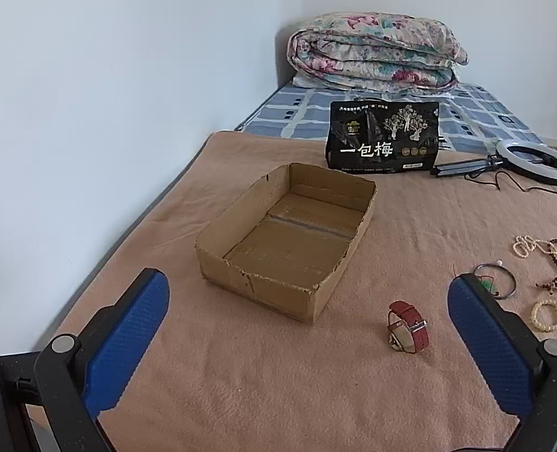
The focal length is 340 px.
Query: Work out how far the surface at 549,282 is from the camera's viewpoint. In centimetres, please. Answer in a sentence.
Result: The range from the camera to the surface at 549,282 is 38 cm.
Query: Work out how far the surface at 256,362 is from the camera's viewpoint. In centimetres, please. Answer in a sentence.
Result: The range from the camera to the surface at 256,362 is 35 cm.
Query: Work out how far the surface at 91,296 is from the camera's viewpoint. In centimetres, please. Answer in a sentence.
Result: The range from the camera to the surface at 91,296 is 41 cm.
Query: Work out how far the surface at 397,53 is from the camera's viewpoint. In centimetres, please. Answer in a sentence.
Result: The range from the camera to the surface at 397,53 is 116 cm.
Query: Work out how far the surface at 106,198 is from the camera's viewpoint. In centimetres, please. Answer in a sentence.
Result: The range from the camera to the surface at 106,198 is 49 cm.
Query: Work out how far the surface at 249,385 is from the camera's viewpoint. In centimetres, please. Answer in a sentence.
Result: The range from the camera to the surface at 249,385 is 32 cm.
